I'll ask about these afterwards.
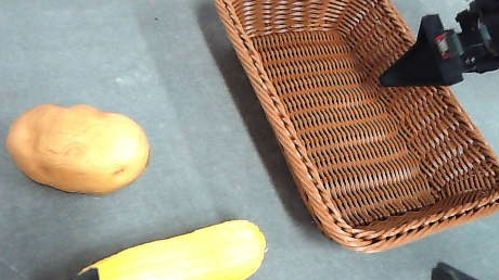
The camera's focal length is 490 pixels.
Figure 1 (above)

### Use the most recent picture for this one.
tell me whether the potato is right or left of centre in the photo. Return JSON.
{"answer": "left"}

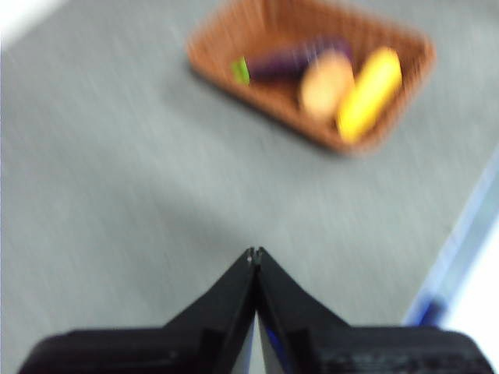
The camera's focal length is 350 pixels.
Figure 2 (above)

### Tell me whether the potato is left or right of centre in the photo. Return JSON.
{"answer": "right"}

